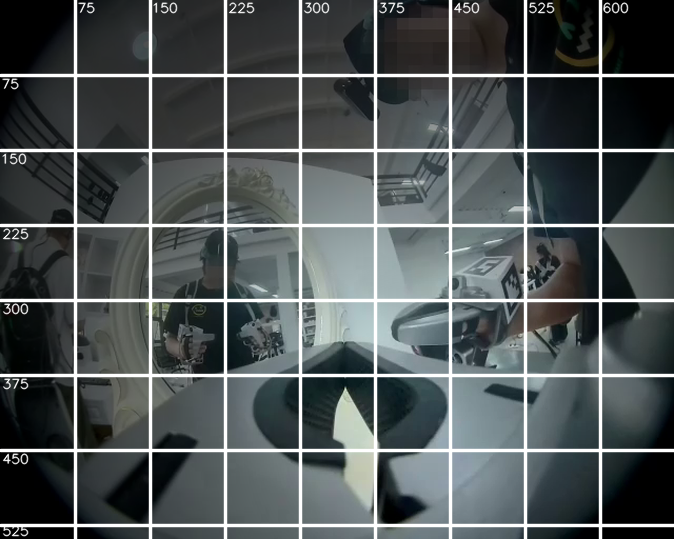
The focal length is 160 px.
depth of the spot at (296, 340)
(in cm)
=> about 43.3cm
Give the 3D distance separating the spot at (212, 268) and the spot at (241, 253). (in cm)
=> about 9.4cm
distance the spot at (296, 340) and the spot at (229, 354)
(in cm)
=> about 18.7cm
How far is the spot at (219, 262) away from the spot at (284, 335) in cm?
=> about 27.5cm
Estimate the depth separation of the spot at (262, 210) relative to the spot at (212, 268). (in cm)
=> about 7.2cm
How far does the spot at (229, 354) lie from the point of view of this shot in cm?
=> about 30.2cm
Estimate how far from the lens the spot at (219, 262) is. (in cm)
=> about 38.1cm
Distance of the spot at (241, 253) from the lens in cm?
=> about 40.3cm
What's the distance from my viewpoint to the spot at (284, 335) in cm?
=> about 42.2cm
